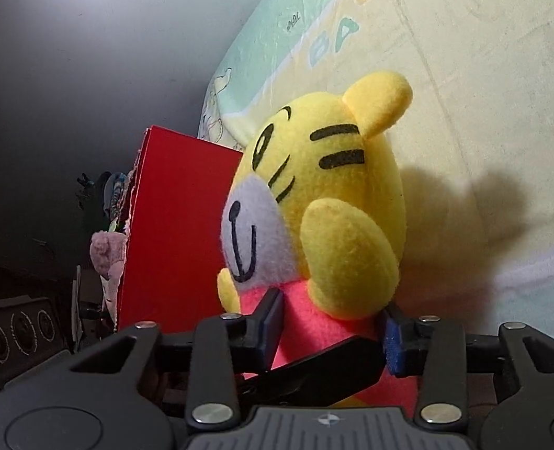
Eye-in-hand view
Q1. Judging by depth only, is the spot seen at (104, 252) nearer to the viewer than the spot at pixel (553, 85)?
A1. no

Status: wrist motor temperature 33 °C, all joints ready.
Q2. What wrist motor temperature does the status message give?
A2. 33 °C

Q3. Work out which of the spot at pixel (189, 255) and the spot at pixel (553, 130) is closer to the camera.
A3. the spot at pixel (553, 130)

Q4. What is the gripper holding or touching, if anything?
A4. a yellow tiger plush

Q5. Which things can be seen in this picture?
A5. A yellow striped plush toy in pink, a red panel or box side, a pale patterned cloth and black gripper parts are in view.

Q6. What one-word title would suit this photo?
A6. Tiger

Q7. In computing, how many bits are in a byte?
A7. eight bits

